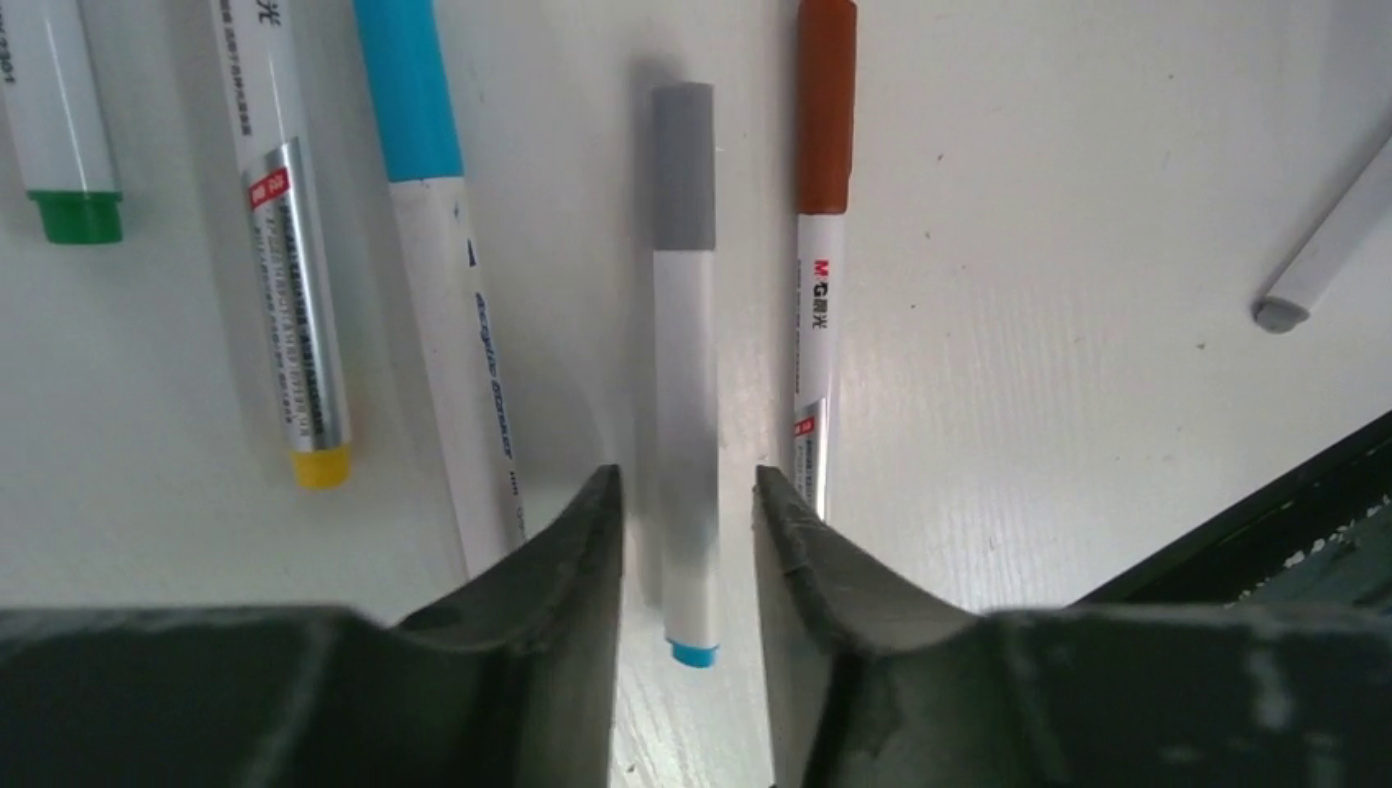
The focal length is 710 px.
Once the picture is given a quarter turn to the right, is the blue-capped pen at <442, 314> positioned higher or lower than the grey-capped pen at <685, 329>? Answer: higher
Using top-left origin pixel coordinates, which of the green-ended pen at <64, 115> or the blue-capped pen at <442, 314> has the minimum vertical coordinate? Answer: the green-ended pen
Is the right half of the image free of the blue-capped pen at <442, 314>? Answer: yes
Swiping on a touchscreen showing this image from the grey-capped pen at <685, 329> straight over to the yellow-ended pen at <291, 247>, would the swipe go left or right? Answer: left
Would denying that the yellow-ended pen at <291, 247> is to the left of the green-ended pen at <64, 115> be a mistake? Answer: no
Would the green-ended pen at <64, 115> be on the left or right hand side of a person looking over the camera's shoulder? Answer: left
